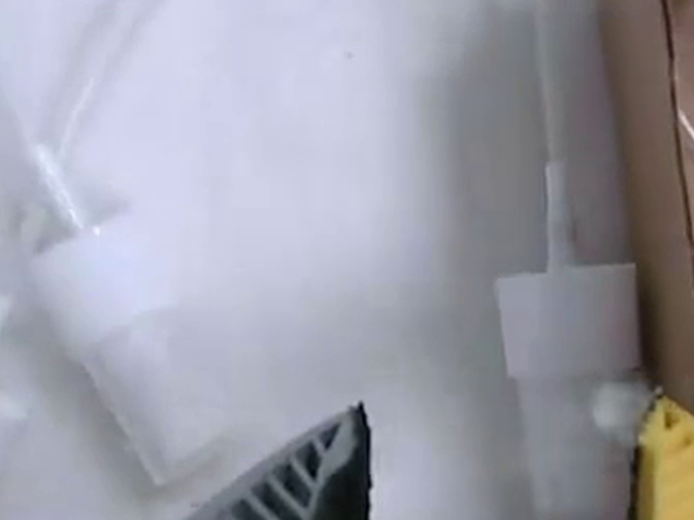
Prompt: Give me the depth of the counter at pixel 284,30. Measure in centimetres.
Response: 17.6 cm.

Prompt: Let me know whether the spot at pixel 651,90 is farther from the camera than 5 cm. True or false?
Response: True.

Prompt: Estimate the distance from the camera to the spot at 175,220. Measure in centimetres.
Response: 17.5 cm.

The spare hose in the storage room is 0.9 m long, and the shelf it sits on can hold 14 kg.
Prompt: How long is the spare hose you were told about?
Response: 0.9 m

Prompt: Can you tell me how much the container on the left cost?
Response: No, I can't tell its price from what I see.

Prompt: Estimate the distance that separates the spot at 398,313 and the spot at 172,75. Measure in centimetres.
Response: 6.1 cm.

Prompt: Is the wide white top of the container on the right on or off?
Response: The white top is on the container.

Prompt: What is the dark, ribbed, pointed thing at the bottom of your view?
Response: It looks like the tip of one of my gripper's fingers.

